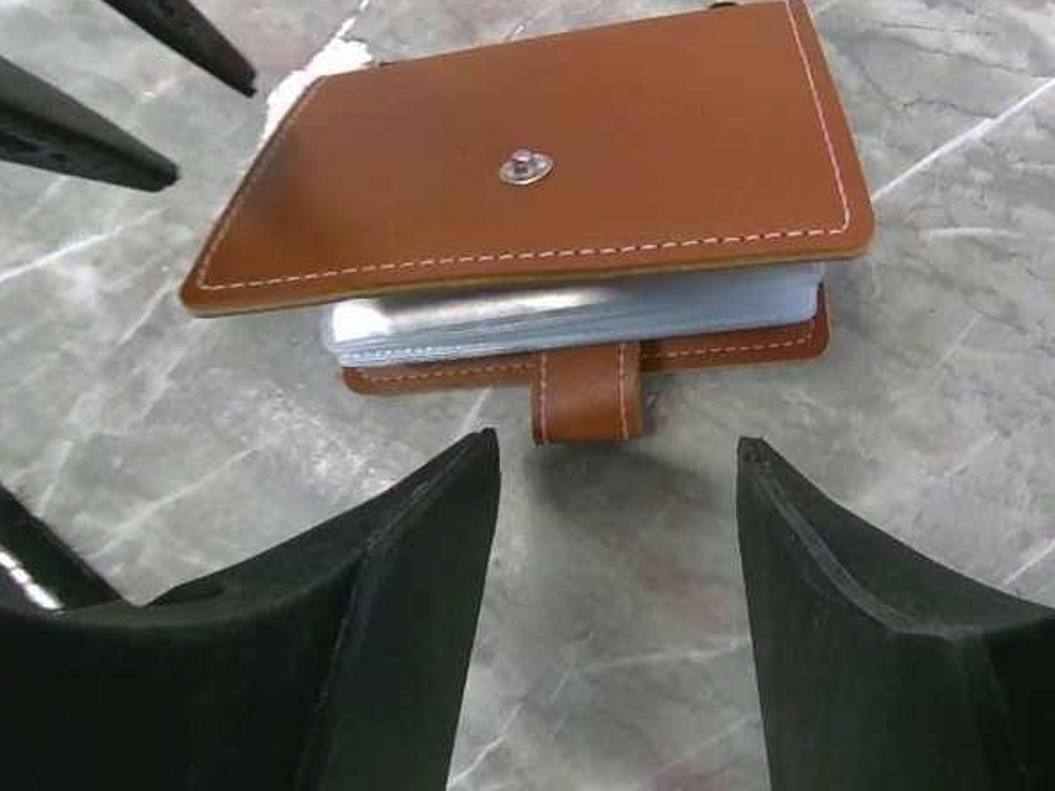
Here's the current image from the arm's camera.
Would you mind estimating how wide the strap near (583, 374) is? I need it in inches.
Approximately 0.8 in.
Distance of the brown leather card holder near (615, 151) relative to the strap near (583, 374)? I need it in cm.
Approximately 4.5 cm.
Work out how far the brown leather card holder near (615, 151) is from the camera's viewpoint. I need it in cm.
Approximately 12.7 cm.
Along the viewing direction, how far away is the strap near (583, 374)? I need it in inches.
Approximately 6.0 in.
